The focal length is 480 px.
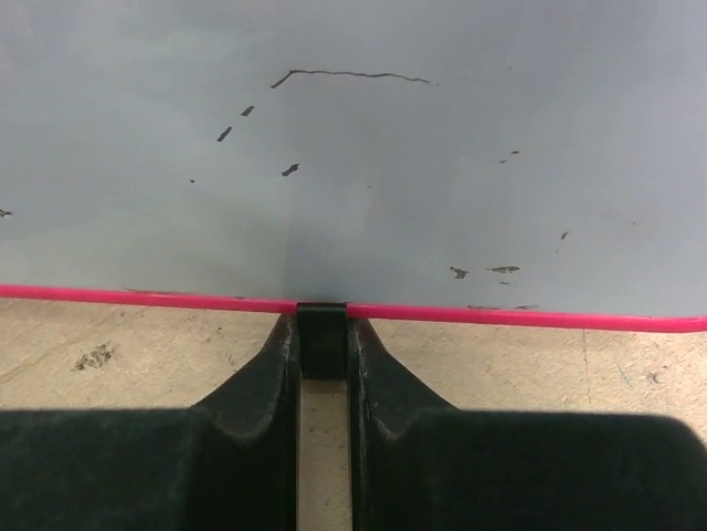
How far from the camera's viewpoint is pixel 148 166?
10.3cm

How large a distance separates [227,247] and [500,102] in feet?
0.236

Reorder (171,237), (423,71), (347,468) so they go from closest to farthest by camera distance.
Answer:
(423,71), (171,237), (347,468)

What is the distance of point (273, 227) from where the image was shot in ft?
0.381

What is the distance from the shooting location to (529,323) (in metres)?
0.146

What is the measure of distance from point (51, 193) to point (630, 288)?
0.148 meters

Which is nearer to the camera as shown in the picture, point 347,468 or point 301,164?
point 301,164

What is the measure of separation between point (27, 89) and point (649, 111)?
0.119 metres

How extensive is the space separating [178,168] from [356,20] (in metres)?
0.048

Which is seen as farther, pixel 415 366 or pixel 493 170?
pixel 415 366

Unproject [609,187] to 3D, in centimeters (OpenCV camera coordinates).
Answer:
(5.4, -1.7, 10.4)

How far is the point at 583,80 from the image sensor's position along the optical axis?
0.285ft

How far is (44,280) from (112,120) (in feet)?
0.220

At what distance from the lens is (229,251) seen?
123mm

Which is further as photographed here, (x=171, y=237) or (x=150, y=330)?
(x=150, y=330)

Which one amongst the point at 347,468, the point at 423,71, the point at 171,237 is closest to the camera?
the point at 423,71

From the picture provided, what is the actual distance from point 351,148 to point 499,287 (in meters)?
0.059

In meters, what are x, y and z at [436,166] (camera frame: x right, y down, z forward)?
(0.017, -0.021, 0.101)

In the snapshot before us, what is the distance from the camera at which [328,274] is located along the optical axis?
0.128m

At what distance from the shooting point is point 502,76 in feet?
0.284

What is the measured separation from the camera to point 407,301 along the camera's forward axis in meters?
0.137

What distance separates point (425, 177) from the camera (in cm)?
10.4

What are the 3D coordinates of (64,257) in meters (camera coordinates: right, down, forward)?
(-0.079, -0.002, 0.127)
